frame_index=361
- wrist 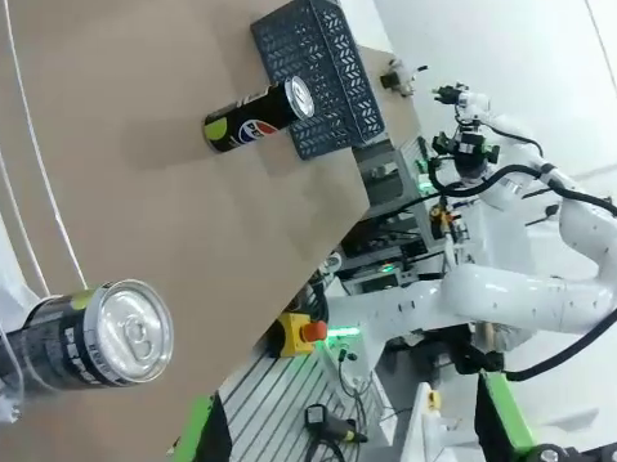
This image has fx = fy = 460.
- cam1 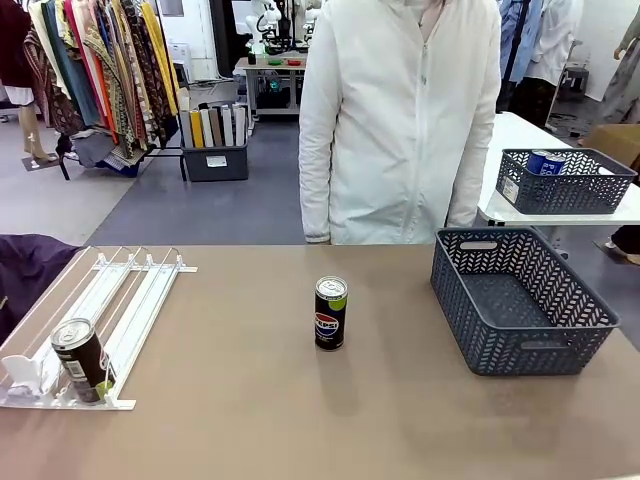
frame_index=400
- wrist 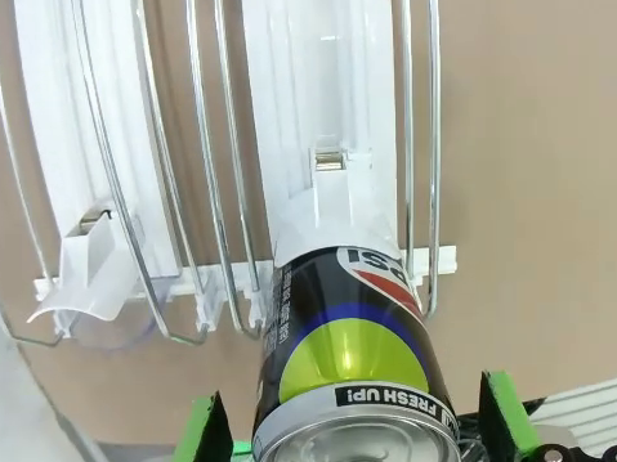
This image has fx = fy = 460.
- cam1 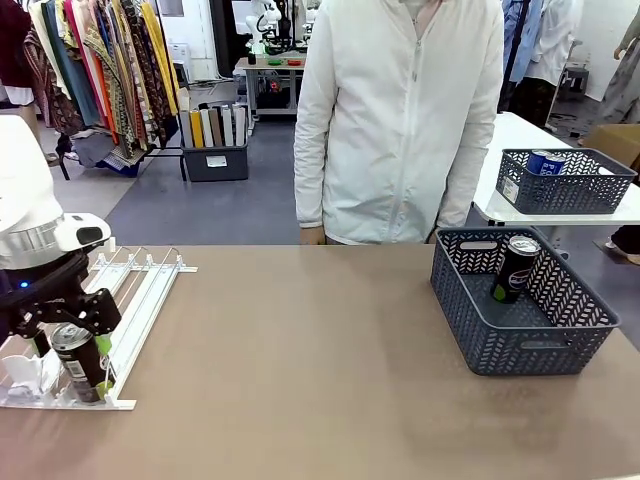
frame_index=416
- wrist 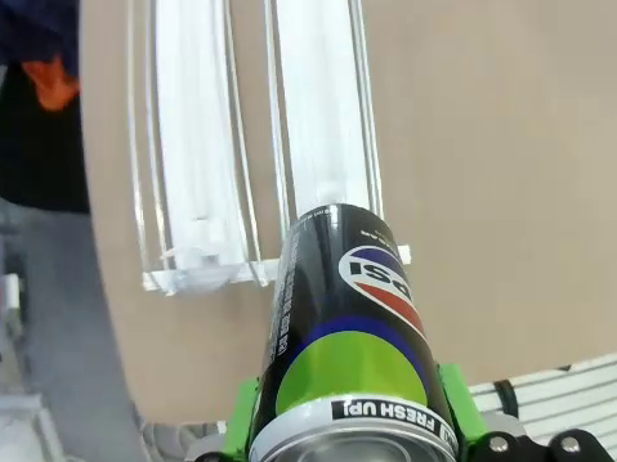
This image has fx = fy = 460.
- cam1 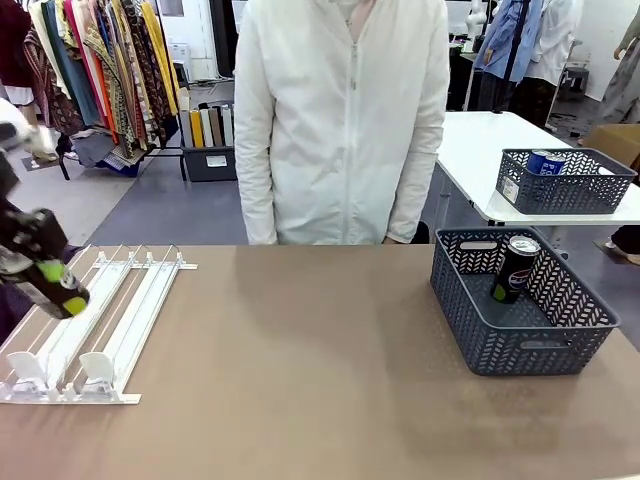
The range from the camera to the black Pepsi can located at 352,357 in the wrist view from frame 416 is 12.2 cm.
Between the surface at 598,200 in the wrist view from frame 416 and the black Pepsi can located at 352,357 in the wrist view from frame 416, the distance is 41.0 cm.
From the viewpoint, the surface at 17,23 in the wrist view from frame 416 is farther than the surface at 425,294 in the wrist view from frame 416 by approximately 32.5 cm.
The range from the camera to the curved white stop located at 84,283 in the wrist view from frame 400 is 18.9 cm.
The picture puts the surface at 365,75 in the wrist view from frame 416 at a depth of 40.5 cm.
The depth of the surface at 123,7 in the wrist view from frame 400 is 18.8 cm.
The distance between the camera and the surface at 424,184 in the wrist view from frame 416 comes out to 41.5 cm.
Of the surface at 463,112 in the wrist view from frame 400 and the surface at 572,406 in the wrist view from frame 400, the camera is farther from the surface at 572,406 in the wrist view from frame 400.
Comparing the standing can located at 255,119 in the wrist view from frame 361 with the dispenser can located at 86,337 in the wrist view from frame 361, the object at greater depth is the standing can.
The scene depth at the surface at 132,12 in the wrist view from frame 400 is 18.9 cm.
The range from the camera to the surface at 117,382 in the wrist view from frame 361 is 21.9 cm.
